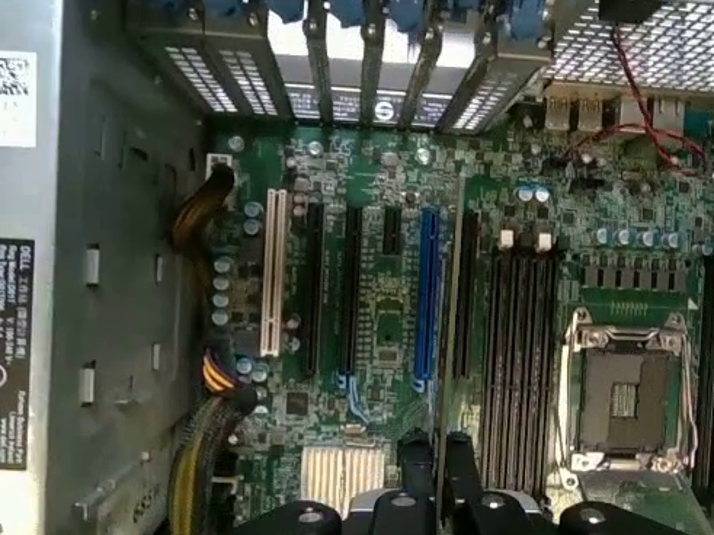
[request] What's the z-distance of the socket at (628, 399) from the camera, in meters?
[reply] Roughly 0.313 meters.
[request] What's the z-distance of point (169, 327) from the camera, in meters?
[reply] Roughly 0.271 meters.
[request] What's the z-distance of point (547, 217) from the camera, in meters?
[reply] Roughly 0.316 meters.
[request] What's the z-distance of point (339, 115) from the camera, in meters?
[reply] Roughly 0.300 meters.
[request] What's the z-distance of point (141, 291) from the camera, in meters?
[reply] Roughly 0.236 meters.
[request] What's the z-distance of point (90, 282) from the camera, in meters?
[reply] Roughly 0.189 meters.
